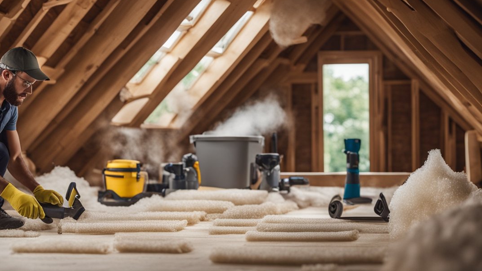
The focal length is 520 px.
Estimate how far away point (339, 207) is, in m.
2.770
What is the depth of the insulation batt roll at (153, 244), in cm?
187.5
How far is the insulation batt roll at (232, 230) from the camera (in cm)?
237.9
